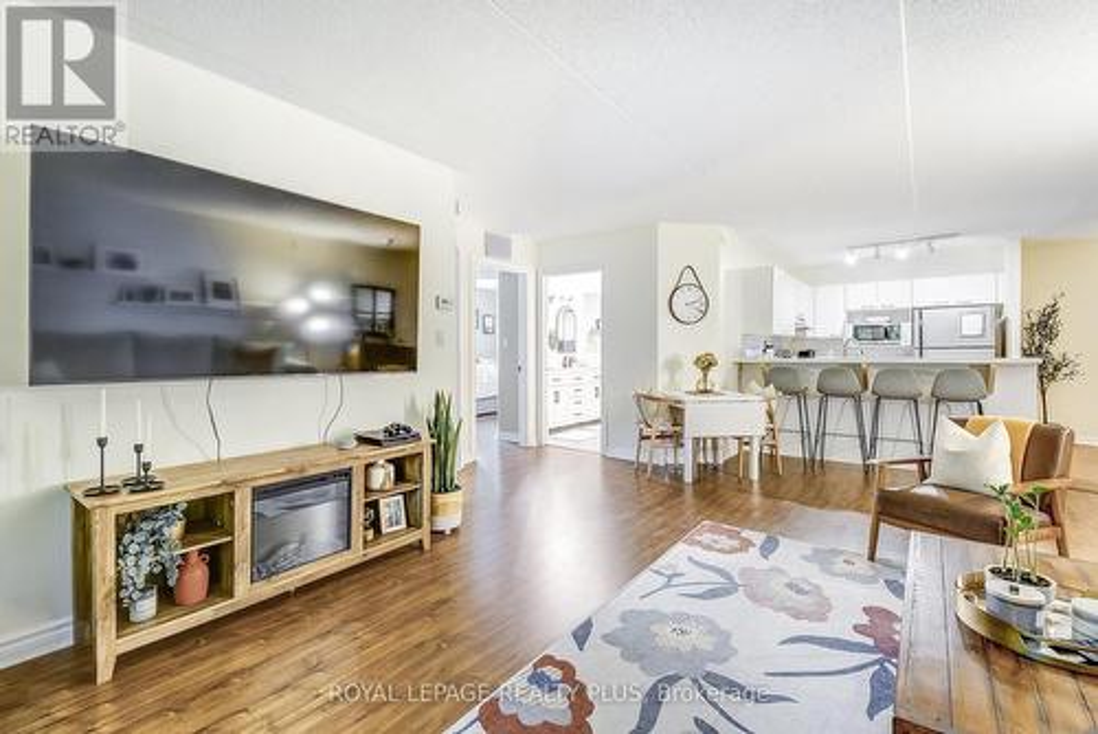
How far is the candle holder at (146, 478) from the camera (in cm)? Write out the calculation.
Edge pixels: (128, 485), (164, 485)
Actual size ≈ 13.4 cm
Size in pixels = 164 − 128 = 36 px
Focal length ≈ 520 px
Depth = focal length × actual size ÷ size in pixels = 520 × 13.4 ÷ 36 = 193.6 cm
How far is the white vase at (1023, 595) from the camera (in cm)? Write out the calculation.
Edge pixels: (984, 597), (1054, 597)
Actual size ≈ 19.5 cm
Size in pixels = 1054 − 984 = 70 px
Depth = focal length × actual size ÷ size in pixels = 520 × 19.5 ÷ 70 = 144.9 cm
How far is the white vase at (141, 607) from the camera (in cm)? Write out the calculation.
Edge pixels: (143, 591), (143, 622)
Actual size ≈ 11.2 cm
Size in pixels = 622 − 591 = 31 px
Depth = focal length × actual size ÷ size in pixels = 520 × 11.2 ÷ 31 = 187.9 cm
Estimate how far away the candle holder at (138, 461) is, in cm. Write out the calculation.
Edge pixels: (140, 442), (128, 487)
Actual size ≈ 17.4 cm
Size in pixels = √((140 − 128)² + (487 − 442)²) = 47 px
Depth = focal length × actual size ÷ size in pixels = 520 × 17.4 ÷ 47 = 192.5 cm
